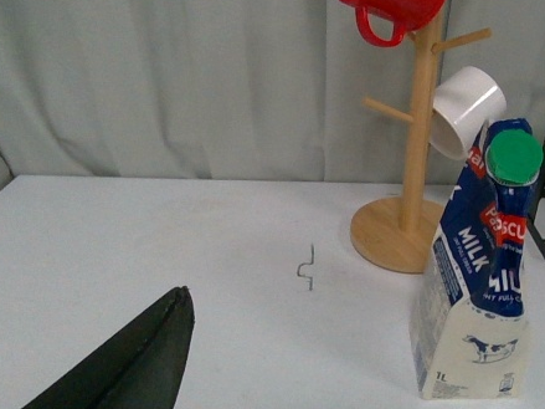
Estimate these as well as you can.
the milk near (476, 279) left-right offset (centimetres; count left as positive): -7.8
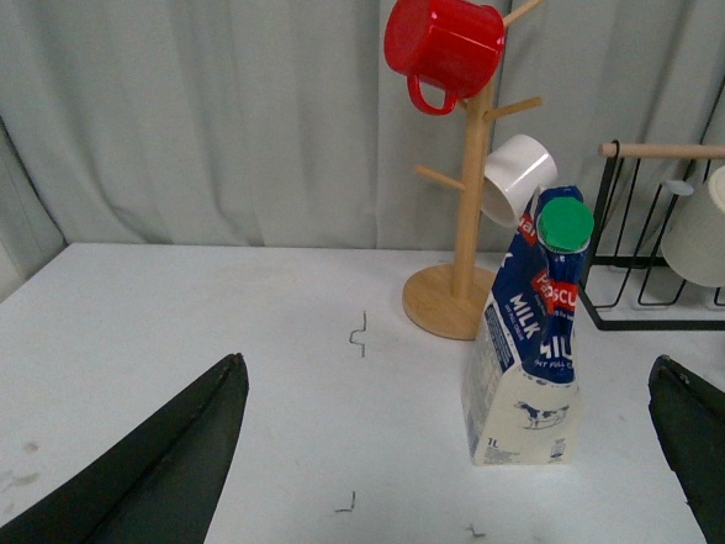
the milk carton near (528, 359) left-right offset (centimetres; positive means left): -7.5
